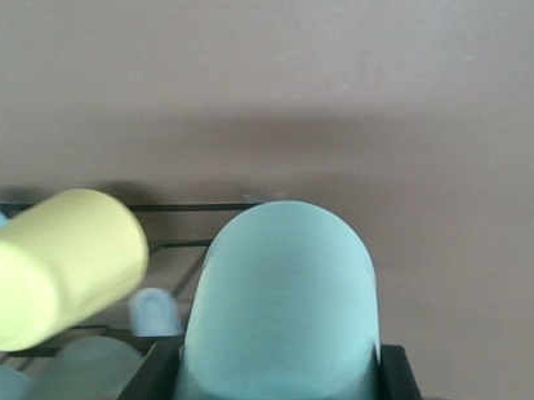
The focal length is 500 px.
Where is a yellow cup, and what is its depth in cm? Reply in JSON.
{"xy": [70, 256], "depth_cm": 25.3}
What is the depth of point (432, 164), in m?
0.37
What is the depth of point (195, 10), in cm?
35.4
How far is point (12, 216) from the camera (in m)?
0.39
